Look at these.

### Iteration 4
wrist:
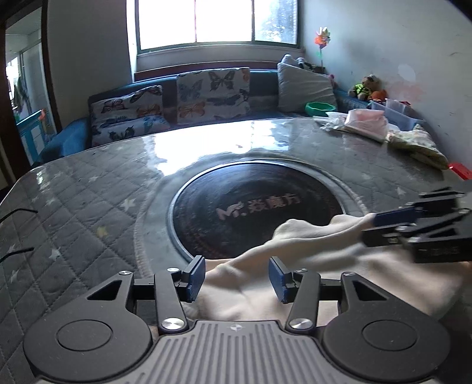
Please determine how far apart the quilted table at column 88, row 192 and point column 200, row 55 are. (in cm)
236.6 cm

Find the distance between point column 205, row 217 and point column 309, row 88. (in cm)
195.0 cm

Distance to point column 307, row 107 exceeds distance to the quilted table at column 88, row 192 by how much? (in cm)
126.6 cm


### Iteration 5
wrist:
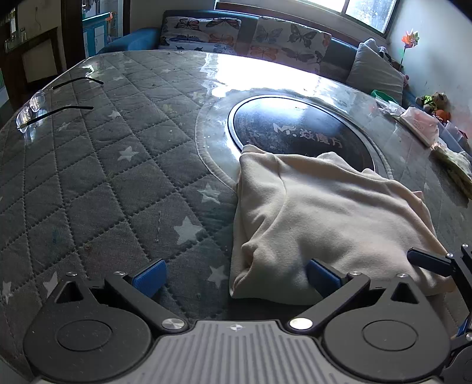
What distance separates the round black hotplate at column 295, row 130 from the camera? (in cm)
30.4 cm

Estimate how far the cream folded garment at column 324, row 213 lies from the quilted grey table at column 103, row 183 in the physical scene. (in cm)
21.4 cm

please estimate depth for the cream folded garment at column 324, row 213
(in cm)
18.0 cm

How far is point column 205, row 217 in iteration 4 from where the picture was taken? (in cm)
27.2 cm

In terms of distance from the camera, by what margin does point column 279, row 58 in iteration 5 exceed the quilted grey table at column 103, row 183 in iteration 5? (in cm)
122.9 cm

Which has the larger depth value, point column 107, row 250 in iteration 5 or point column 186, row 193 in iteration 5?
point column 186, row 193 in iteration 5

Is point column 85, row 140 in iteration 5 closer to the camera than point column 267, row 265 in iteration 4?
nope

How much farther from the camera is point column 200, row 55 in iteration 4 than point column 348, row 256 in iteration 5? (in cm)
183.6 cm

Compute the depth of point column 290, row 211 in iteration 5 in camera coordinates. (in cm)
16.4 cm

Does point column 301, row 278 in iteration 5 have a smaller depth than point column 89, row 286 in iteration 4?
yep

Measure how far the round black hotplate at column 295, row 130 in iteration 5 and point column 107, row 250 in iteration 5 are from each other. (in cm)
28.7 cm

